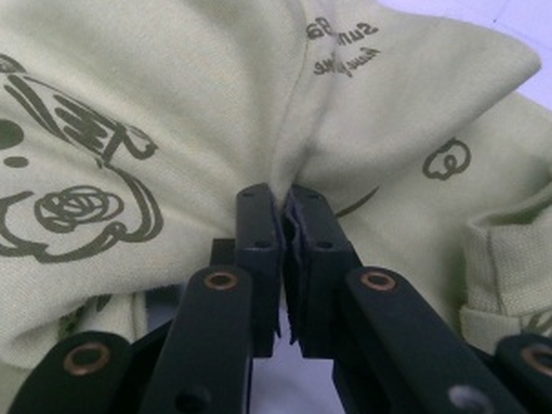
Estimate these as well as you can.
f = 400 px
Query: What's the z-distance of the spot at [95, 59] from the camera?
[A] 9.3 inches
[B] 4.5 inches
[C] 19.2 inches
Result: B
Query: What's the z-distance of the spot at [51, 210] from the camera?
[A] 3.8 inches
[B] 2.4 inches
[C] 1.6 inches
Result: A
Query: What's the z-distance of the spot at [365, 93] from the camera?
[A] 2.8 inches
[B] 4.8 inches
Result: B
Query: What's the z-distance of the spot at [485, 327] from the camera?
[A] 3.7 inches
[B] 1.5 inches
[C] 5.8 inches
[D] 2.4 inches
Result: A
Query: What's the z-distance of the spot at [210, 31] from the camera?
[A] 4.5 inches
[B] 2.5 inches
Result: A
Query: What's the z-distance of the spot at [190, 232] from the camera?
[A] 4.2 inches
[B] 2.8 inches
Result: A
